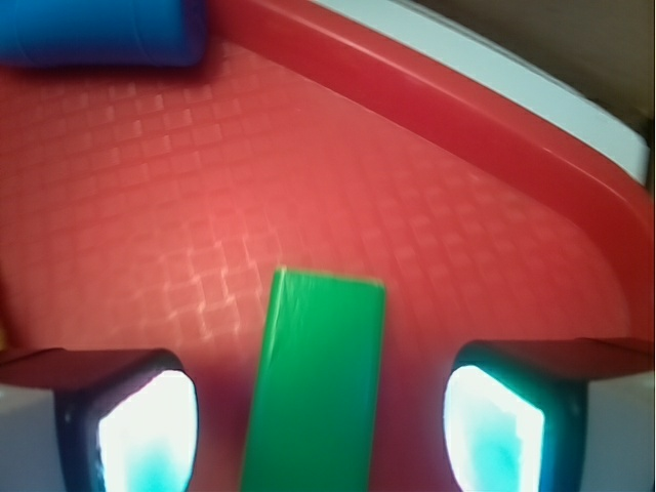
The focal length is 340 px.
Operator: Based on this photo, what's the distance between point <395, 399> and point <459, 183>? (Unit: m) Digits only.
Robot: 0.074
Operator: I'd like the distance from the camera to point <395, 399>. (Unit: m) Digits only.
Robot: 0.099
Operator: Pick the farther one: point <531, 298> or point <329, 390>.
Robot: point <531, 298>
Operator: What depth would a depth sensor at the camera report for point <459, 183>? (Unit: m) Digits only.
Robot: 0.116
Operator: Where along the depth axis is point <118, 29>, counting from the camera? (Unit: m) Digits only.
Robot: 0.098
Operator: How far off is point <609, 23> from point <329, 390>? (Unit: m) Digits only.
Robot: 0.165
Operator: Guess how far point <136, 23> is from the lens. (Unit: m) Digits only.
Robot: 0.097
